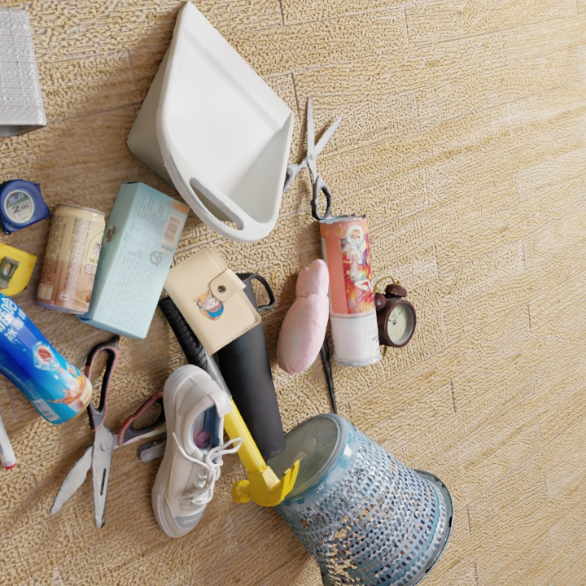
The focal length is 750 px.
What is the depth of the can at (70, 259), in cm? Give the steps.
Edge pixels: (82, 206), (60, 311)
Actual size across the line of sight ~ 11.9 cm
Apparent size = sqrt((82 - 60)**2 + (311 - 206)**2) = 107 px
Depth = focal length * actual size / apparent size = 750 * 11.9 / 107 = 83.4 cm
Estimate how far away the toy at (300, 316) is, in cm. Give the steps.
Edge pixels: (324, 262), (288, 373)
Actual size across the line of sight ~ 16.0 cm
Apparent size = sqrt((324 - 288)**2 + (373 - 262)**2) = 117 px
Depth = focal length * actual size / apparent size = 750 * 16.0 / 117 = 102.6 cm
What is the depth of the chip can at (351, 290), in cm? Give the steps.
Edge pixels: (342, 215), (358, 366)
Actual size across the line of sight ~ 22.1 cm
Apparent size = sqrt((358 - 342)**2 + (366 - 215)**2) = 152 px
Depth = focal length * actual size / apparent size = 750 * 22.1 / 152 = 109.0 cm
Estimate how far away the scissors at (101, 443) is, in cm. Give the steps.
Edge pixels: (97, 343), (58, 511)
Actual size across the line of sight ~ 20.3 cm
Apparent size = sqrt((97 - 58)**2 + (511 - 343)**2) = 172 px
Depth = focal length * actual size / apparent size = 750 * 20.3 / 172 = 88.5 cm
